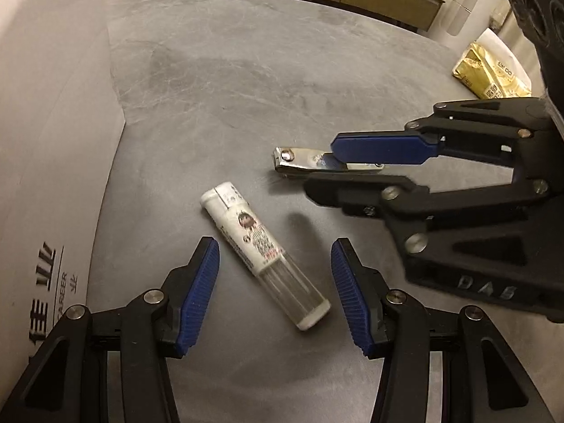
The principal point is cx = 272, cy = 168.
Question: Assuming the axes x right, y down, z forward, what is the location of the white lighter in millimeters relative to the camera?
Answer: (-3, 40, 120)

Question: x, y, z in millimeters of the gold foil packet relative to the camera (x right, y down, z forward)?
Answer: (289, -133, 280)

